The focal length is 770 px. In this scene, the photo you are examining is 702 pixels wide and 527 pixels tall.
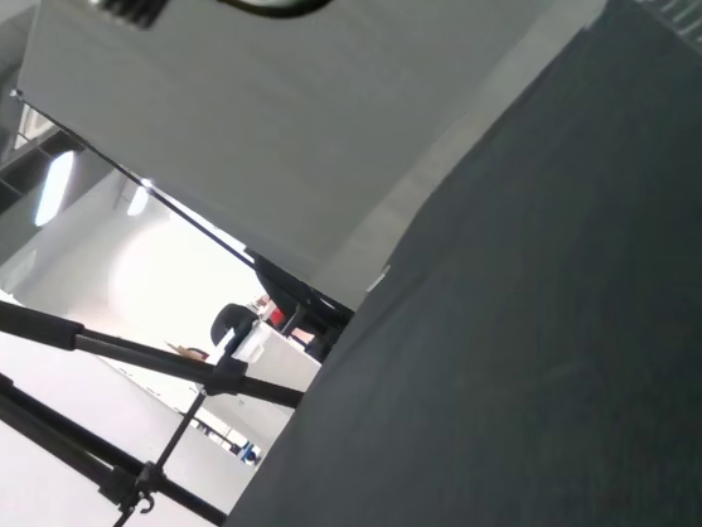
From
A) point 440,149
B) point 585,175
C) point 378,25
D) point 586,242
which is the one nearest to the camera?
point 586,242

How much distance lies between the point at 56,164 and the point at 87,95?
5704 mm

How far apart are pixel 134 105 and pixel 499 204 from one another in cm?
179.1

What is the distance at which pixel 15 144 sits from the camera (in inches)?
285.59

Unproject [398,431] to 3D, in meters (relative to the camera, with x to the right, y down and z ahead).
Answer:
(0.023, 0.081, 0.370)

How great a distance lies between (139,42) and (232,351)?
4.348ft

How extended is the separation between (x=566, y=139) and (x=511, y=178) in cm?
8.0

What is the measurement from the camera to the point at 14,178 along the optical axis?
725.2 cm

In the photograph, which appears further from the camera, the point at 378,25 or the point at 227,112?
the point at 227,112

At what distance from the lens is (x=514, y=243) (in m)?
0.413

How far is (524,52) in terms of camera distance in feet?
5.593

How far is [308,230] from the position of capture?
7.537ft

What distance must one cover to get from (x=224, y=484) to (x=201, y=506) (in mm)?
1447

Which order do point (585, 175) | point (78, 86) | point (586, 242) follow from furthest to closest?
point (78, 86)
point (585, 175)
point (586, 242)

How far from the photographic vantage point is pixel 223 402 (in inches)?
113.46

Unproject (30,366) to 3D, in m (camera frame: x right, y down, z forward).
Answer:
(-1.006, 0.324, 2.450)

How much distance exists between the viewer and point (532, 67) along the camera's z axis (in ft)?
5.660

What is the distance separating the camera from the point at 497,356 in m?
0.316

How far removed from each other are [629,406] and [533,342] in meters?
0.092

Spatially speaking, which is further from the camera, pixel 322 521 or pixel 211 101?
pixel 211 101

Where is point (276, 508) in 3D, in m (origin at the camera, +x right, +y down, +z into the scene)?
(-0.048, 0.160, 0.507)

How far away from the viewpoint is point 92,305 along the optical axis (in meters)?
7.446

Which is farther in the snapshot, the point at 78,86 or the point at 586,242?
the point at 78,86
